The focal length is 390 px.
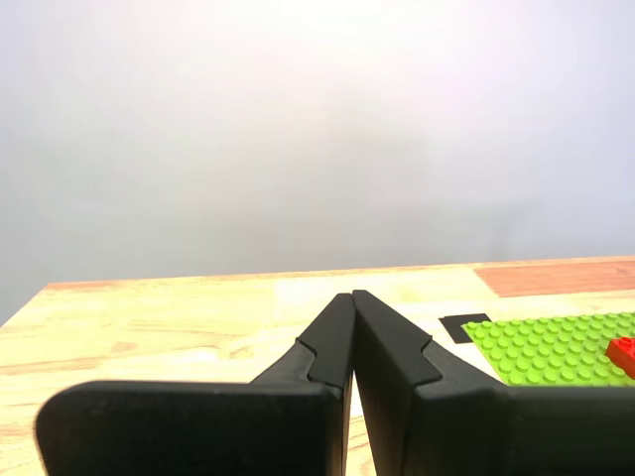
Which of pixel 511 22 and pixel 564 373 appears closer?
pixel 564 373

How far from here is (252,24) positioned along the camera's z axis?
2.821 ft

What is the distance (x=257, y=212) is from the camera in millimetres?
1021

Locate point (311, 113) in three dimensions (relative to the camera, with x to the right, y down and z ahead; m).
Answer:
(-0.009, -0.300, 0.946)

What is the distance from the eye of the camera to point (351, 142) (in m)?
0.98

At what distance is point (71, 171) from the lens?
36.56 inches

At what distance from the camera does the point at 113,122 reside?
898 millimetres

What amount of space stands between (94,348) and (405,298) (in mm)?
330

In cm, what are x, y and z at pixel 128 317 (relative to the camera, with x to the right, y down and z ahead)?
(-20.0, 8.7, 41.8)

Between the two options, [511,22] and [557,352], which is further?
[511,22]

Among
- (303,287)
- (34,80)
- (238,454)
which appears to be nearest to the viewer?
(238,454)

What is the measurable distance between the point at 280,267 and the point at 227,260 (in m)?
0.14

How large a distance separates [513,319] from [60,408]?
1.493 feet

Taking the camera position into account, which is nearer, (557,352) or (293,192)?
(557,352)

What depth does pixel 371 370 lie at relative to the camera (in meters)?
0.08

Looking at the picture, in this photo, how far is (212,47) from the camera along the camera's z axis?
2.844ft

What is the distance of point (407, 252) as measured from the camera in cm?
111.8

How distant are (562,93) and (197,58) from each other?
0.91 meters

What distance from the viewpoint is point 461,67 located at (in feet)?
3.11

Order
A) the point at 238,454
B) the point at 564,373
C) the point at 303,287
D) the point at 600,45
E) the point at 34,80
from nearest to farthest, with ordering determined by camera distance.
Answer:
the point at 238,454 < the point at 564,373 < the point at 303,287 < the point at 34,80 < the point at 600,45

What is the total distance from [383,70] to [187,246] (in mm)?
663

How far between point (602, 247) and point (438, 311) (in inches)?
41.62

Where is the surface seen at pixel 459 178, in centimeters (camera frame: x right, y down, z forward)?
(39.3, -15.7, 105.4)
